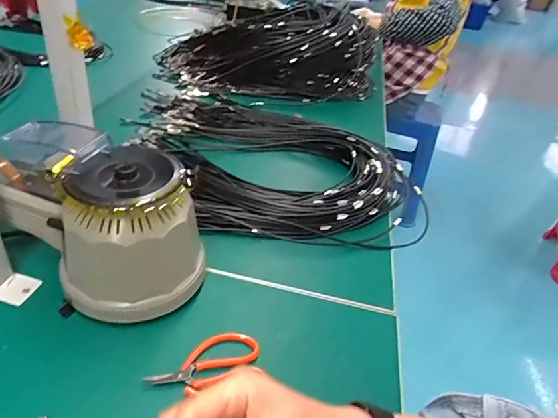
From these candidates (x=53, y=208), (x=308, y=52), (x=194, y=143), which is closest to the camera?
(x=53, y=208)

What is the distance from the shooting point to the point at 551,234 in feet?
7.021

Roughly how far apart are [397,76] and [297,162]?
104.0cm

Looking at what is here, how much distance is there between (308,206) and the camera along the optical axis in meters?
0.609

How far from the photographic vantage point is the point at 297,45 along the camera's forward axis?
101.1 centimetres

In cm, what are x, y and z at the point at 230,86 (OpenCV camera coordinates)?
(-12.4, -31.2, 104.5)

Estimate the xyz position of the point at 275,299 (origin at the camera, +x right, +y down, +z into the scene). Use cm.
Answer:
(-0.5, 11.0, 50.4)

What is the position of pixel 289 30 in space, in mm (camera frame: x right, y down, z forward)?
(24, -446, 1036)

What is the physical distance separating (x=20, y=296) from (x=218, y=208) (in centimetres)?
26.9

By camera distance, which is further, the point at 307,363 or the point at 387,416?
the point at 307,363

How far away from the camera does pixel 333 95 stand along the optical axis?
1.068 meters

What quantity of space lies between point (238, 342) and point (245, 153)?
1.436 ft

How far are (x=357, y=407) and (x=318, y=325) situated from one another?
0.203m

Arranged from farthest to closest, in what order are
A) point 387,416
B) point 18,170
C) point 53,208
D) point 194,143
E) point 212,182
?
point 194,143
point 212,182
point 18,170
point 53,208
point 387,416

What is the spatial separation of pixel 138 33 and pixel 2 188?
111.0 centimetres

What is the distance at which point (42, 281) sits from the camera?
1.535 ft

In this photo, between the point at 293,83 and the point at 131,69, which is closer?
the point at 293,83

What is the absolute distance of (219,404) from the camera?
0.777 ft

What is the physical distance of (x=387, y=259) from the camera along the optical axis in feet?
1.909

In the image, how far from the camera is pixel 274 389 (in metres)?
0.256

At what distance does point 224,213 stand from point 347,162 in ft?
0.958

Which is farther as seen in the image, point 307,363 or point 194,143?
point 194,143

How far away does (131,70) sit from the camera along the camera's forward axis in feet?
4.633
